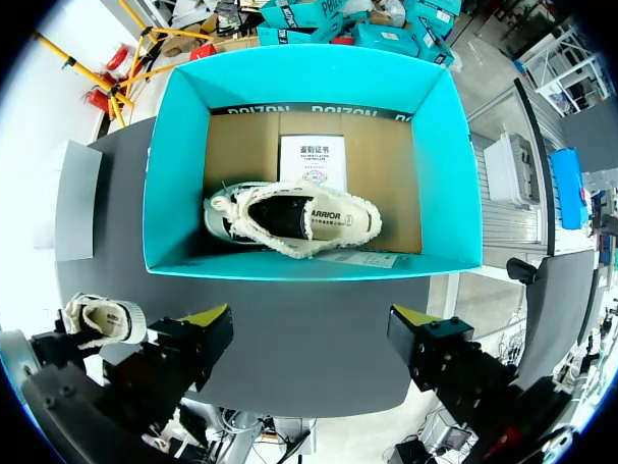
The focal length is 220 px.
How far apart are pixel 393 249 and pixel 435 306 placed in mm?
1153

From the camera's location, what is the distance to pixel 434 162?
0.939 feet

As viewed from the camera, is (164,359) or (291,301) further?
(291,301)

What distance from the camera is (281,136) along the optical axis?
1.136ft

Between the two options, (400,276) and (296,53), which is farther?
(296,53)

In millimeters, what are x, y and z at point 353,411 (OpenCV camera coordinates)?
(100, 406, 351)

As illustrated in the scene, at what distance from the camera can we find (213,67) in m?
0.217

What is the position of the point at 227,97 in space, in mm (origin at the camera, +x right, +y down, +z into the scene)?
(-138, -228, 292)

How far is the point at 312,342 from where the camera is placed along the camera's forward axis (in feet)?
1.146

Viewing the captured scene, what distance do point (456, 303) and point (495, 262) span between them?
390 millimetres

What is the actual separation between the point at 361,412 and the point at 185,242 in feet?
1.665

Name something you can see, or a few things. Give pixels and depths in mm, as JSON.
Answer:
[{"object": "white paper card", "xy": [313, 158], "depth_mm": 348}]

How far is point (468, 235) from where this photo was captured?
217 millimetres

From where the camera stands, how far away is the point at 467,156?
207mm

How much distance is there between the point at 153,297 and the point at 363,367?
17.96 inches

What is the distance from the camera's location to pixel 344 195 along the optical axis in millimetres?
280

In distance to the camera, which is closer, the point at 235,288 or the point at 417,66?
the point at 417,66

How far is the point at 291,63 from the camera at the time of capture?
0.230 metres
